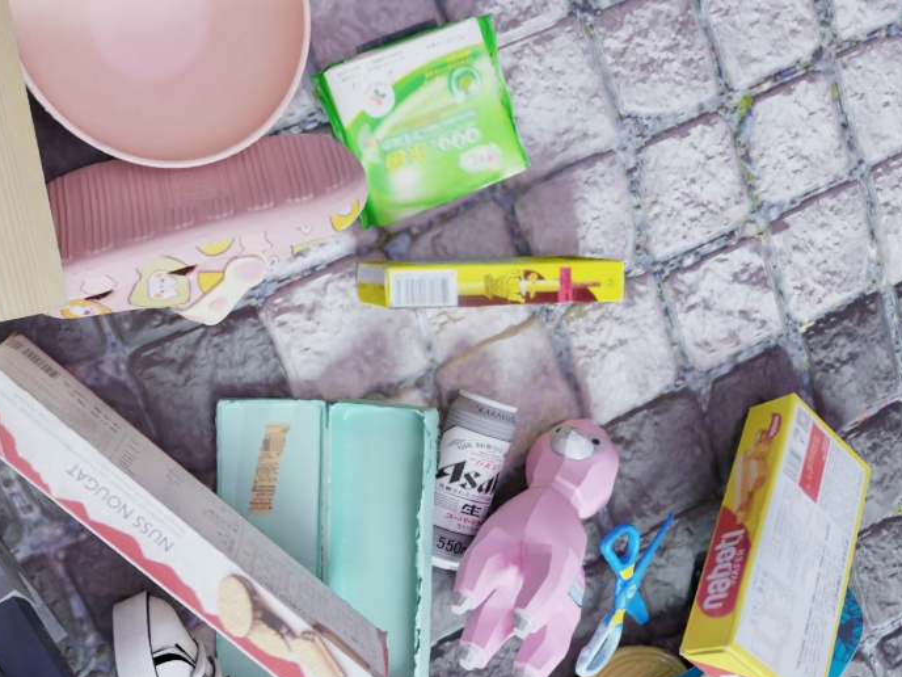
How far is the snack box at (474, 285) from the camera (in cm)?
71.6
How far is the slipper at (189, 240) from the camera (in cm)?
64.8
